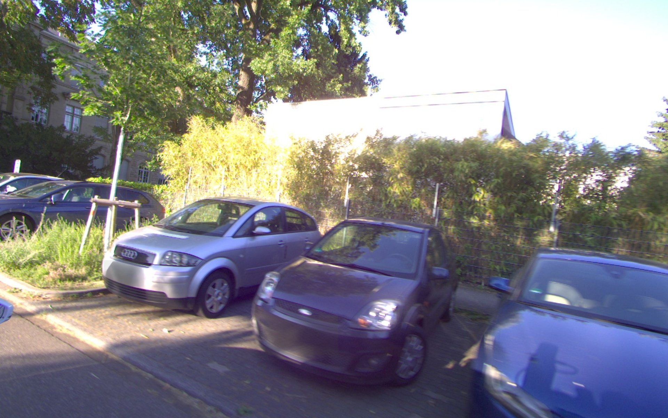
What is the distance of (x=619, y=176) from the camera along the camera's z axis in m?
7.15

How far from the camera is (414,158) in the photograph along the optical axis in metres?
8.86

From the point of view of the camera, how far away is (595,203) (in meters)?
7.19

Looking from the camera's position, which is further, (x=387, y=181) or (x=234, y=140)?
(x=234, y=140)

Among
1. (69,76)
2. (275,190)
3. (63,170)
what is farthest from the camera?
(63,170)

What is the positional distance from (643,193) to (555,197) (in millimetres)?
1653

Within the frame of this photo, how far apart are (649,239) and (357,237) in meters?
6.20

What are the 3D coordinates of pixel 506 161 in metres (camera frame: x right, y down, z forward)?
(3.79, -1.21, 7.61)

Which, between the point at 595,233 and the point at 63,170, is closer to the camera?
the point at 595,233

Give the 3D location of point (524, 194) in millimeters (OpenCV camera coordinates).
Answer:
(4149, -494, 7554)

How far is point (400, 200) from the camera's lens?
29.5ft

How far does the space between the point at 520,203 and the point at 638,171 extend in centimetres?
215

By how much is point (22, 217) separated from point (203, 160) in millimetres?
5656

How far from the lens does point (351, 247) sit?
5.18 meters

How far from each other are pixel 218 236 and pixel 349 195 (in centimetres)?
578

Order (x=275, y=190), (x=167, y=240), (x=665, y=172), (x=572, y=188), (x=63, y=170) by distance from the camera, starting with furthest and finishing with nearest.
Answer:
(x=63, y=170), (x=275, y=190), (x=572, y=188), (x=665, y=172), (x=167, y=240)

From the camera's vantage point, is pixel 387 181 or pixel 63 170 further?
pixel 63 170

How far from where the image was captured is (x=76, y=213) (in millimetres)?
8184

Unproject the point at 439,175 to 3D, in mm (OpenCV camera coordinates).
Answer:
(2599, -1036, 8579)

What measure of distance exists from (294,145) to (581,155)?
7.01 m

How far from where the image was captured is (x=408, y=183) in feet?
29.4

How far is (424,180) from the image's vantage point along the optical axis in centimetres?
874

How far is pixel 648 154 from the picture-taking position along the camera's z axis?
23.4ft
